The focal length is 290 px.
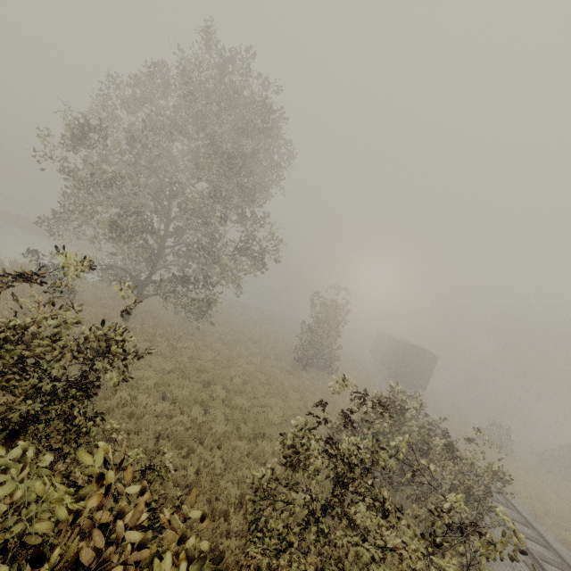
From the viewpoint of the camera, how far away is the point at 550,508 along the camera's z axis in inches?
587

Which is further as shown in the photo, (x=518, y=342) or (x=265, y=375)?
(x=518, y=342)

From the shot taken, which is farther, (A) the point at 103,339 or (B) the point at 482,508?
(B) the point at 482,508

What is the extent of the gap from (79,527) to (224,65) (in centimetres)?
1487

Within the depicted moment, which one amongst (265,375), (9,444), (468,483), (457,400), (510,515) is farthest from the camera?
(457,400)

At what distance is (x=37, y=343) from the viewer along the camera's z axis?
136 inches

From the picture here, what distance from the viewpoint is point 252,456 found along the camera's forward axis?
9102mm

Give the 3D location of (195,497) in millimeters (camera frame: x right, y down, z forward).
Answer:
(-907, 2142, 2887)

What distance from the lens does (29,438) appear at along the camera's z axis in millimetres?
3396

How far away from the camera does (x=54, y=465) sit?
3725 millimetres

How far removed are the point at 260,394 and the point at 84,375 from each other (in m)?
11.0

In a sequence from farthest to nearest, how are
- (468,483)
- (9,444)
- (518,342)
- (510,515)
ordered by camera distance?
(518,342), (510,515), (468,483), (9,444)

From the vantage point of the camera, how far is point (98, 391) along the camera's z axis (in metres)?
9.48

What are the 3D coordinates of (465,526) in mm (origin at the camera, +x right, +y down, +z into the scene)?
(2167, 2909, 3441)

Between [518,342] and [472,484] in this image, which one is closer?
[472,484]

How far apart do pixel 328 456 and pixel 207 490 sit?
3.97m

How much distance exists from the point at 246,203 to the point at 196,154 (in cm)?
387

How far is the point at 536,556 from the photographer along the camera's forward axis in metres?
9.08

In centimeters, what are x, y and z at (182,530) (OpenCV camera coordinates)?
(-95, 225, 262)

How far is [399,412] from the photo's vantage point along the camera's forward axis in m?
10.6
